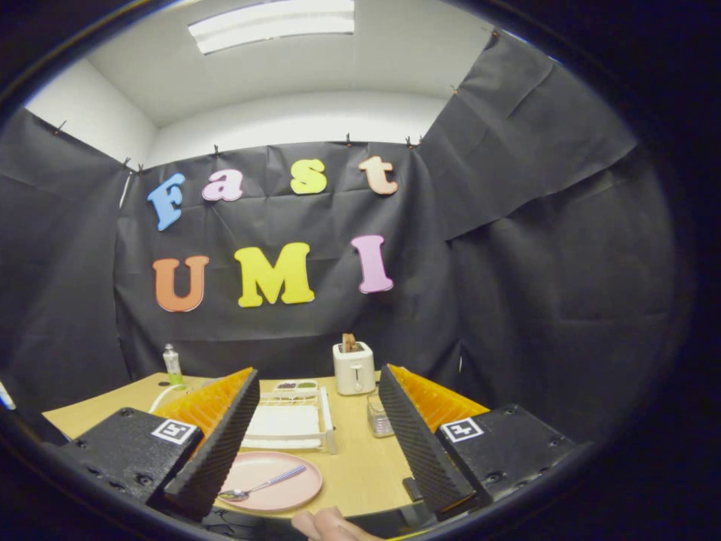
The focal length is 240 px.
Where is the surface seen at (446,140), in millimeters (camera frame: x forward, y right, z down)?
(1057, 494, -785)

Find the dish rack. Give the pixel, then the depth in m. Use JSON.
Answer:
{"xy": [291, 420], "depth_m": 0.480}

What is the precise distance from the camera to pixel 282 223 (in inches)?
43.53

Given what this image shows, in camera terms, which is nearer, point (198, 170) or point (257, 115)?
point (198, 170)

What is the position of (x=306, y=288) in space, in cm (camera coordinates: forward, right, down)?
(107.5, -24.1, 9.1)

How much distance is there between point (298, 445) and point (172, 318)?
95.3 centimetres

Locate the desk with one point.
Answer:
(359, 466)

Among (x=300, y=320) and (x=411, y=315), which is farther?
(x=411, y=315)

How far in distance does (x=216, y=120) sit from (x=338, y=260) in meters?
1.661

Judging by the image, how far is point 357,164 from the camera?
4.182ft

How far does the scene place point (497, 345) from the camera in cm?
85.2

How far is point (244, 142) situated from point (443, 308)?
1663 mm

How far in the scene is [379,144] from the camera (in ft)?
4.403

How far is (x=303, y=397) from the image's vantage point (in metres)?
0.647

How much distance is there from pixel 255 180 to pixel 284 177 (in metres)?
0.155

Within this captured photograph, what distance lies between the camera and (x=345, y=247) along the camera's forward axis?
1.154 m

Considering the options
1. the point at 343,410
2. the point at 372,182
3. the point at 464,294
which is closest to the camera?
the point at 343,410

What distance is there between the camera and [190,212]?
992 millimetres

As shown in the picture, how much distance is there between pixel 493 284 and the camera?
0.909 m
